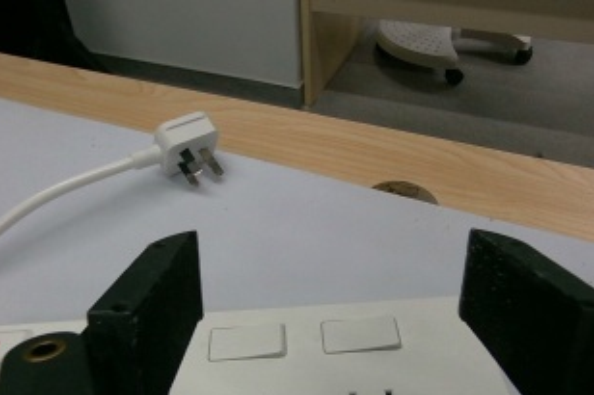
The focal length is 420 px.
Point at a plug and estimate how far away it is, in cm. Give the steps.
Pixel: (188, 133)
Opposite edges: (182, 117), (196, 183)
Size in pixels = sqrt((196 - 182)^2 + (183 - 117)^2) = 67 px
Actual size ≈ 4.1 cm
Distance from the camera = focal length * actual size / size in pixels = 420 * 4.1 / 67 = 25.7 cm
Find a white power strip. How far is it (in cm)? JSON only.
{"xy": [357, 382], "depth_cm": 15.0}
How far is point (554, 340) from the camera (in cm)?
7.4
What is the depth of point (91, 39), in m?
1.54
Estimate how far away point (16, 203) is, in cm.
26.1
